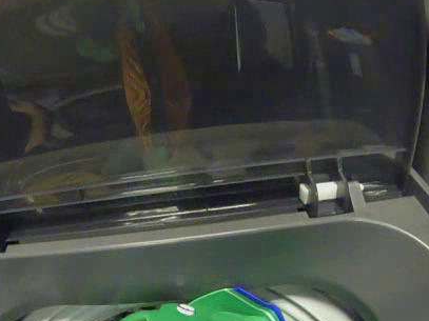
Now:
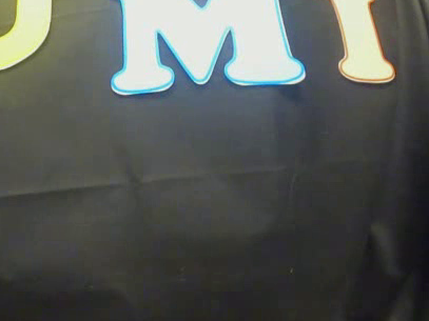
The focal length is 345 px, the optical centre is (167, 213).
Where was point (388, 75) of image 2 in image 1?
out of view
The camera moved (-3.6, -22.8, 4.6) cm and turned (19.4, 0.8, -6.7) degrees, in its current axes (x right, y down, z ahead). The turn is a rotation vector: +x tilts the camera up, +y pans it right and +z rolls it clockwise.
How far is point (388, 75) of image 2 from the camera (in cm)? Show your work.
Same point in image 1: out of view, so can't triangulate
Depth by eye: about 59.1 cm
